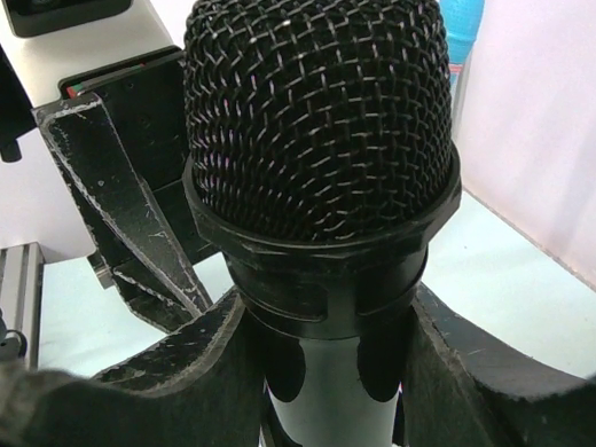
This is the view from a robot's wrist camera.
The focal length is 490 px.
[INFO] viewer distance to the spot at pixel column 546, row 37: 68.6 cm.
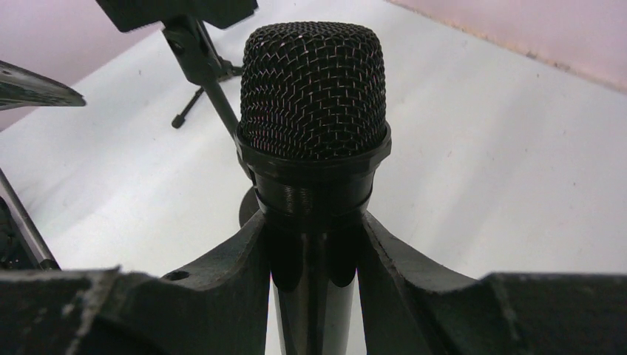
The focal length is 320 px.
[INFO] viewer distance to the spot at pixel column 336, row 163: 9.1 cm.
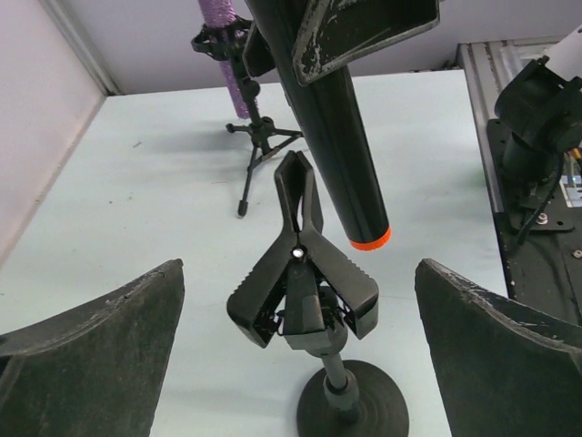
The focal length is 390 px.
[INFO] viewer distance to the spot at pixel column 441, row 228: 49.2 cm.
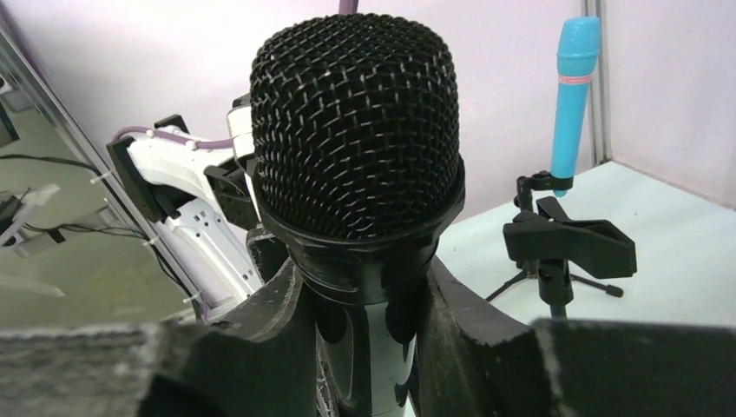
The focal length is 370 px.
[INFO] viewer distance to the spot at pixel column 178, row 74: 67.2 cm.
